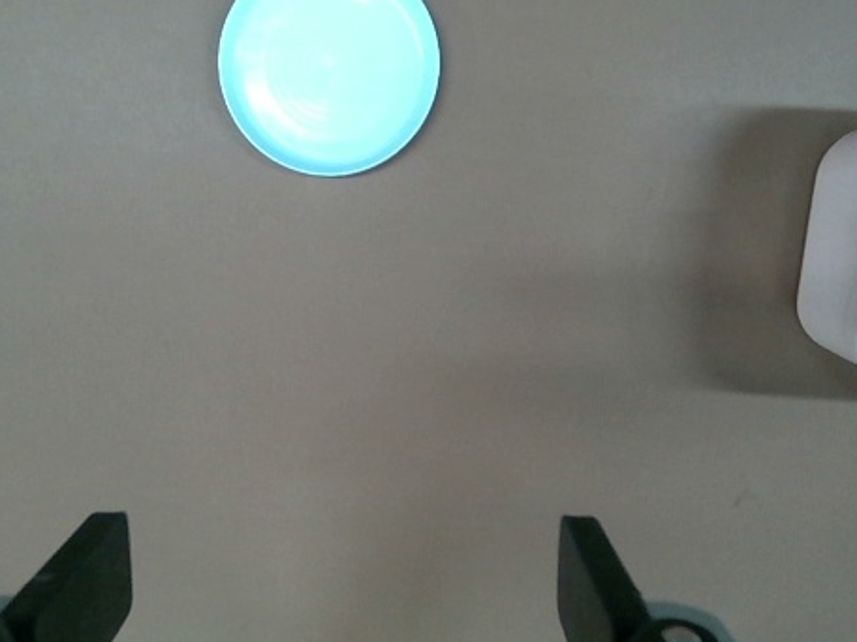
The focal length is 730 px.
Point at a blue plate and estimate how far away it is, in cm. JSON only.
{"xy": [331, 59], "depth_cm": 61.8}
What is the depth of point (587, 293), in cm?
65.4
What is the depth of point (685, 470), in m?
0.679
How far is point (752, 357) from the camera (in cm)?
66.3
